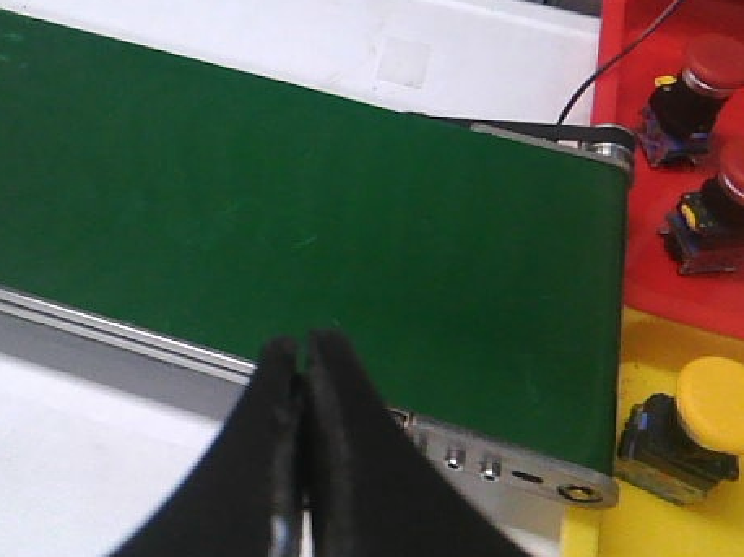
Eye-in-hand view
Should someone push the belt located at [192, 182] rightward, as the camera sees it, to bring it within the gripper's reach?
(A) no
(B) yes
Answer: B
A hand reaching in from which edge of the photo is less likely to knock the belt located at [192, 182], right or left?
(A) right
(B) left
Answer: A
